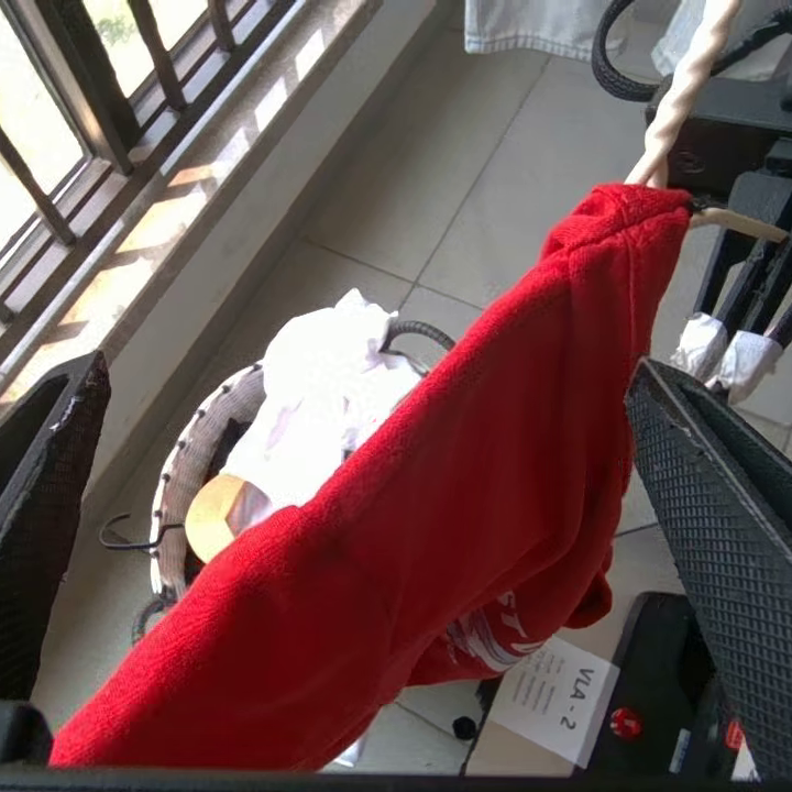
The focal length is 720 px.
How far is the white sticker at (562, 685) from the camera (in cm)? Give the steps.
Actual span ≈ 10.0 cm
Endpoints: (535, 741), (581, 649)
Apparent span = √((581 - 535)² + (741 - 649)²) = 103 px
Distance = focal length × actual span / apparent span = 720 × 10.0 / 103 = 69.9 cm
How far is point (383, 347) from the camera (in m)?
0.750
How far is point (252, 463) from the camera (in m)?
0.747
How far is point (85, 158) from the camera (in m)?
0.979
